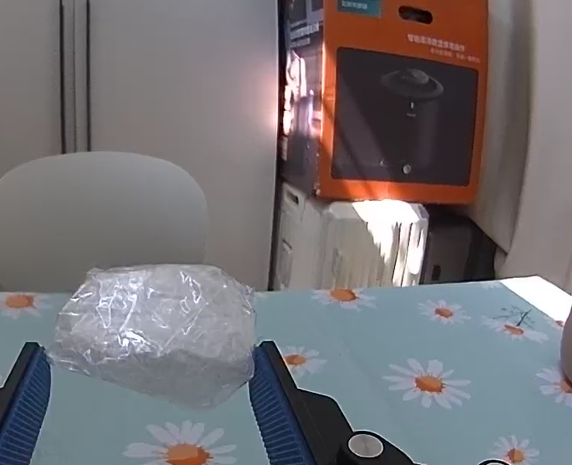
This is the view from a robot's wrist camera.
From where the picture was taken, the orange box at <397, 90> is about 95.8 cm away.
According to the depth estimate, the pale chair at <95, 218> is 73.9 cm from the camera.
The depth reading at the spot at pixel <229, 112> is 113.6 cm.
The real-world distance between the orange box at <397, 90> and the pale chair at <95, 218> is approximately 65.5 cm.
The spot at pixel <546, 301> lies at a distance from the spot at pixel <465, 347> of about 18.6 cm.
